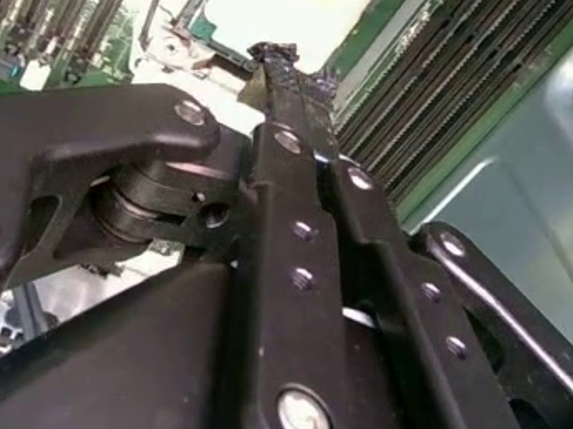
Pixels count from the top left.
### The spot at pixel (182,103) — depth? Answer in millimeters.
116

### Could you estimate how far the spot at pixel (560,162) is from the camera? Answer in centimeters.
21.0

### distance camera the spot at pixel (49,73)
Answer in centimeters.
19.9

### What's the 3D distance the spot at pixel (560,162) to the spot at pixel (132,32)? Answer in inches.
5.5

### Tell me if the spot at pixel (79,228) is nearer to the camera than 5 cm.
No.

